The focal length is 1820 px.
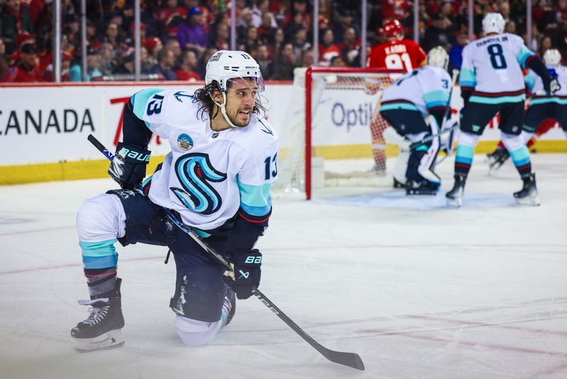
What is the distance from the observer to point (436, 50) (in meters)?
13.6

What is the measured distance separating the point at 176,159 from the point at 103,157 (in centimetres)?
969

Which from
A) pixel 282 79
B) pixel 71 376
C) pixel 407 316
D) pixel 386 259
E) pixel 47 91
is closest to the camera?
pixel 71 376

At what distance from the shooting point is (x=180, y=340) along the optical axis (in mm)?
5824

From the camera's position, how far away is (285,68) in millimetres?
18391

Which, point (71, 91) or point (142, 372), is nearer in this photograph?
point (142, 372)

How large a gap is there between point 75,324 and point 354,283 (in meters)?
1.74

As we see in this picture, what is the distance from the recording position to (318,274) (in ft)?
26.0

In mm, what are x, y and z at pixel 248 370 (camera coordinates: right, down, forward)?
(-100, 513, 5180)

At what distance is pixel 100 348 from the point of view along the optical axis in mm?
5559

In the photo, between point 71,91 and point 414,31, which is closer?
point 71,91

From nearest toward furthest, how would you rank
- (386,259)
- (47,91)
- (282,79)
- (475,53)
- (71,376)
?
(71,376)
(386,259)
(475,53)
(47,91)
(282,79)

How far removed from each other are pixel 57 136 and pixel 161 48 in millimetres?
2354

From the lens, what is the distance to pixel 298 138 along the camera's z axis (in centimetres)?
1335

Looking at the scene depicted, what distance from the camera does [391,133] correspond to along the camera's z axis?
14266 millimetres

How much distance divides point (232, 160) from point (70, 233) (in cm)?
452

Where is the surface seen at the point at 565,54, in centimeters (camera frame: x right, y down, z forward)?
(349, -167, 2258)

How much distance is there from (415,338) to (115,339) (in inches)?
38.3

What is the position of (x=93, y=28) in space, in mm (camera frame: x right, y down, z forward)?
(-1604, -1358, 15406)

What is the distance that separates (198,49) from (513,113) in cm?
558

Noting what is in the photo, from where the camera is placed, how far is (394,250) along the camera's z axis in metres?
9.16

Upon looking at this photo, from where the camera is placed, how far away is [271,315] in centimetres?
643

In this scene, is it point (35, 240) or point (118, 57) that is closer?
point (35, 240)
